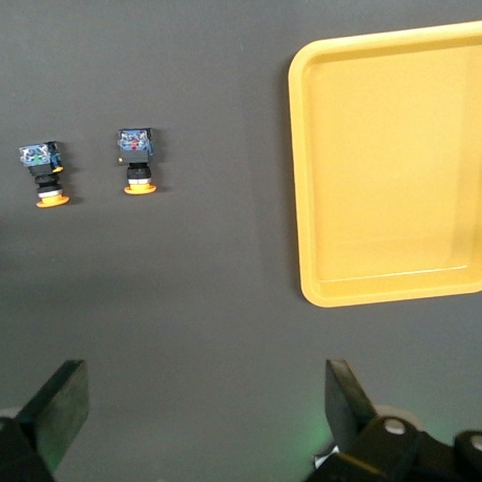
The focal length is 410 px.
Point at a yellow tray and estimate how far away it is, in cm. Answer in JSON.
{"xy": [407, 117], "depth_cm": 48.6}
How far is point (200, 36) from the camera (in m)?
0.46
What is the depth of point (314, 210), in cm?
52.8
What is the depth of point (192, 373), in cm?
63.0
